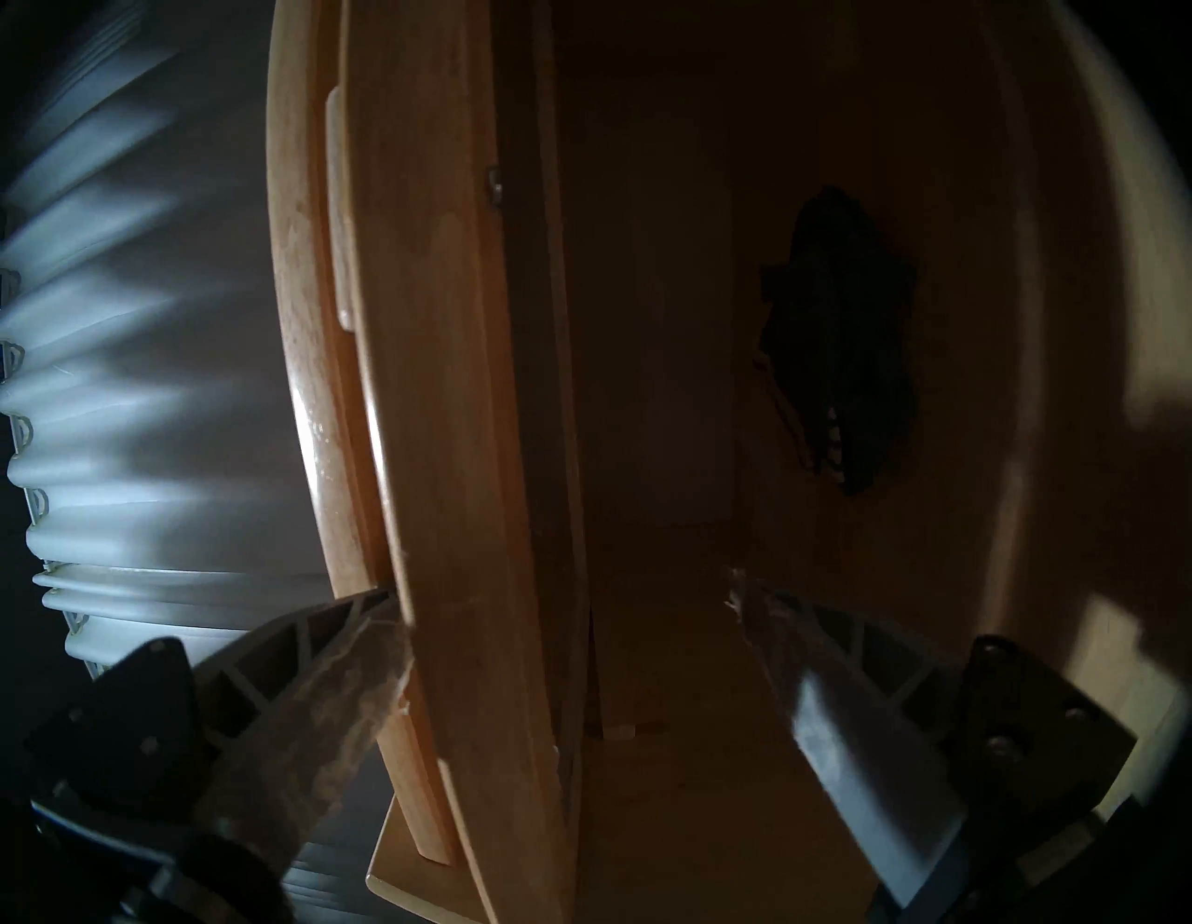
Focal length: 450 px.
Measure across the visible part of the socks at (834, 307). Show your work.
Actual size ≈ 13.3 cm
Edge pixels: (834, 187), (835, 483)
Apparent size = √((835 - 834)² + (483 - 187)²) = 296 px
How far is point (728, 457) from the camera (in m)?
0.39
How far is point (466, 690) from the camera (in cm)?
7.8
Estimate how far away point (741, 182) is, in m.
0.32
